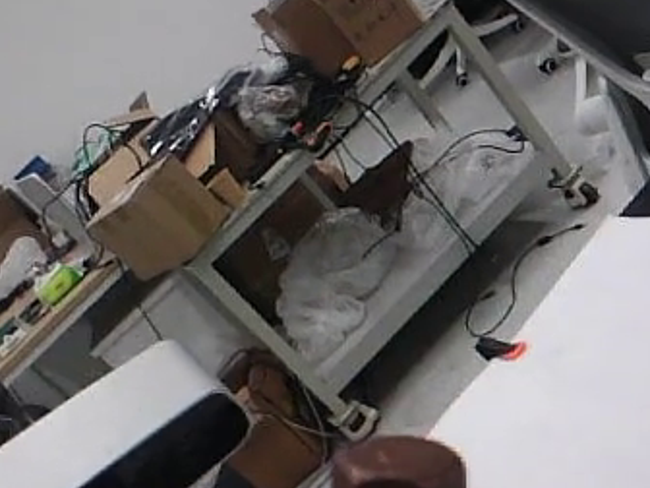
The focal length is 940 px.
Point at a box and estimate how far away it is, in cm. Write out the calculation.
Location: (157, 223)
Edge pixels: (122, 258), (198, 181)
Span in pixels = √((198 - 122)² + (258 - 181)²) = 108 px
Actual span ≈ 25.4 cm
Distance from the camera = focal length · actual span / span in pixels = 940 · 25.4 / 108 = 221.1 cm
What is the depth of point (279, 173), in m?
2.11
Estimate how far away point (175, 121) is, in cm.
231.1
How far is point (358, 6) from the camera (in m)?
2.16
